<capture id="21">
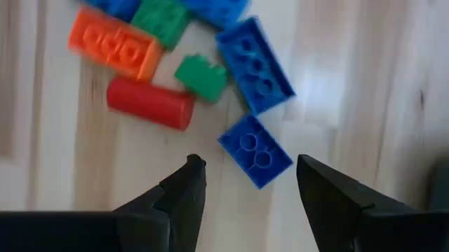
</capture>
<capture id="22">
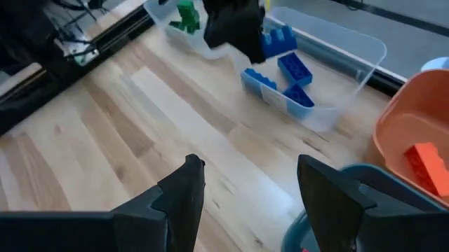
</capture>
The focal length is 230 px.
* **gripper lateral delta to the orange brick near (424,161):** right 22.4cm
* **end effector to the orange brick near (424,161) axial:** 14.3cm
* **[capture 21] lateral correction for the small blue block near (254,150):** right 0.7cm
